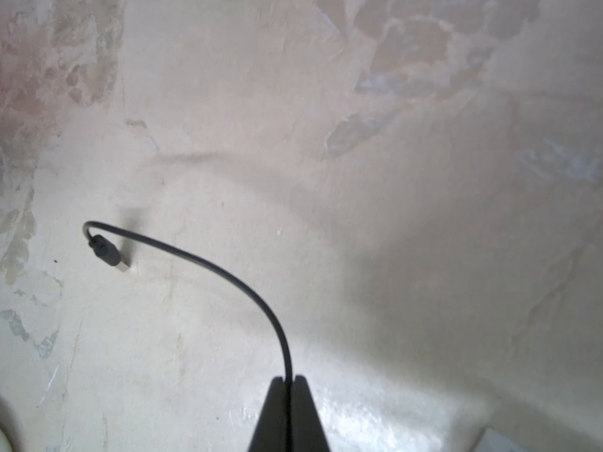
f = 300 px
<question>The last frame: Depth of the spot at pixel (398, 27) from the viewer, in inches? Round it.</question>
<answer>5</answer>
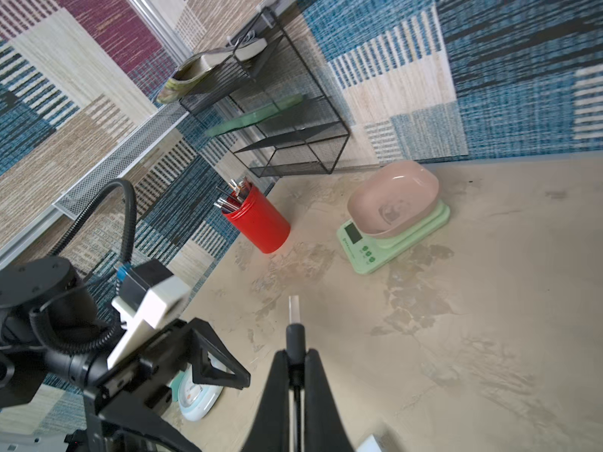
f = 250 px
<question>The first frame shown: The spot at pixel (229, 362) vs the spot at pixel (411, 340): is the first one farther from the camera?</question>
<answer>yes</answer>
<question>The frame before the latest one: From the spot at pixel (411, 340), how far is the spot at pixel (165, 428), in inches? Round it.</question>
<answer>6</answer>
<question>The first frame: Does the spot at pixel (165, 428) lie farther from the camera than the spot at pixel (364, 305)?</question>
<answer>yes</answer>
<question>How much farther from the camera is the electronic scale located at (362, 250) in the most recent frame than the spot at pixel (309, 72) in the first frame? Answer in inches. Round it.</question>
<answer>13</answer>
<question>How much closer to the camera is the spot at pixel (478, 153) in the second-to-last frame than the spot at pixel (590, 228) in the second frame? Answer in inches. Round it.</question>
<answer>8</answer>
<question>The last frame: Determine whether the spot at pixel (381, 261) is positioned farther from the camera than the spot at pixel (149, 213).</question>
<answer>no</answer>
